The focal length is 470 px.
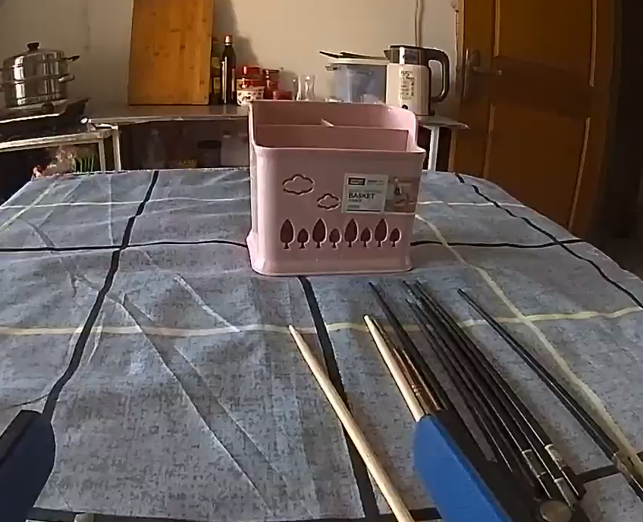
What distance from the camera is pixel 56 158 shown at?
4.298 ft

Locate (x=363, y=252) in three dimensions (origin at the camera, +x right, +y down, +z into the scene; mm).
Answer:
(38, -7, 414)

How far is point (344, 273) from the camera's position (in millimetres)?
410

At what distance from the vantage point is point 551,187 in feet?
5.709

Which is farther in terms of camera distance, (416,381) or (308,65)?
(308,65)

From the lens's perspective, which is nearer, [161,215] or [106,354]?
[106,354]

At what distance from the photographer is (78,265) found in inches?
14.83

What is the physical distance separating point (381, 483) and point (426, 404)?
68 millimetres

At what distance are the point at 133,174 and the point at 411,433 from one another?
0.588 m

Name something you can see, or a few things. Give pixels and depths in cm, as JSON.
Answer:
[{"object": "steel pot", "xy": [35, 74], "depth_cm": 122.0}, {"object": "kettle", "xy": [416, 78], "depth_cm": 136.4}, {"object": "cutting board", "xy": [171, 48], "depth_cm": 153.2}, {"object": "wooden door", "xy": [530, 25], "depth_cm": 144.8}, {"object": "pink utensil basket", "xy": [330, 192], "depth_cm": 38.3}]

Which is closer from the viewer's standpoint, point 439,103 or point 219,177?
point 219,177

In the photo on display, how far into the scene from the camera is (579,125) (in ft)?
5.424

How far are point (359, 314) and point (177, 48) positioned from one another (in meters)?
1.550

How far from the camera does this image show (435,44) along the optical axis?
5.824 feet

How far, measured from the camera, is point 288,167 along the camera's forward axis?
0.366 metres

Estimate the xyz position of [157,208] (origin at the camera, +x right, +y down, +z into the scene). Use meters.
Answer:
(-0.194, -0.064, 0.530)

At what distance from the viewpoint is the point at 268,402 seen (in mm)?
250

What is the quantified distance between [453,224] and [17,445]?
1.734ft
